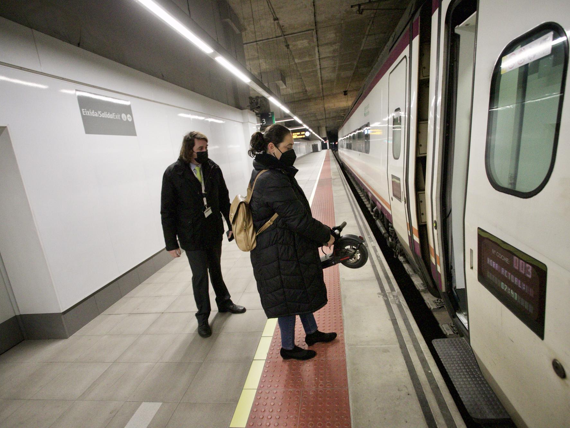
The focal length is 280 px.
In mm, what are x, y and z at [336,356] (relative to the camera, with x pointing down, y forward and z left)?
(1129, 2231, -415)

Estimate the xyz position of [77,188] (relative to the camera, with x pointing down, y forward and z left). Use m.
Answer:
(-0.29, 3.31, 2.40)

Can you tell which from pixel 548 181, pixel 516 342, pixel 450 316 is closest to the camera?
pixel 548 181

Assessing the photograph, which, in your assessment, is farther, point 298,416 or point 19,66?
point 19,66

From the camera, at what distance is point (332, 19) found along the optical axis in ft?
28.1

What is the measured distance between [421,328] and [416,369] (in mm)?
1271

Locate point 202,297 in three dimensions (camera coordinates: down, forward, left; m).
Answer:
(0.83, 2.83, 0.81)

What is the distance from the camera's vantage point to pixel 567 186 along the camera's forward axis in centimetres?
90

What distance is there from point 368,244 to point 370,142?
94.0 inches

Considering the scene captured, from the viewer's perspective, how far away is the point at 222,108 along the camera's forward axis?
8.05 meters

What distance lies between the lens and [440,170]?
6.41 feet

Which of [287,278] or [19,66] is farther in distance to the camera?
[19,66]

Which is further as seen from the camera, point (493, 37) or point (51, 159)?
point (51, 159)

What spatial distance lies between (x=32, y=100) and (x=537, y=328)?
430 cm

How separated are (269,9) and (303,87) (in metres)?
10.6

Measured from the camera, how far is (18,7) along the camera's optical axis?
2929 millimetres

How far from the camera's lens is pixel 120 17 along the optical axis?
173 inches

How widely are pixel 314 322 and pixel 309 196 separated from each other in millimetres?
7513

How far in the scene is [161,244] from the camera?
482cm

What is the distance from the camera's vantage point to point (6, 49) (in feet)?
8.89

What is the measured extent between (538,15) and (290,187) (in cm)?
128

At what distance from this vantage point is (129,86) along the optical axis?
4.34m

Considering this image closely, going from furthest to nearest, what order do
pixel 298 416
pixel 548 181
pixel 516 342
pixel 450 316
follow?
pixel 450 316 → pixel 298 416 → pixel 516 342 → pixel 548 181
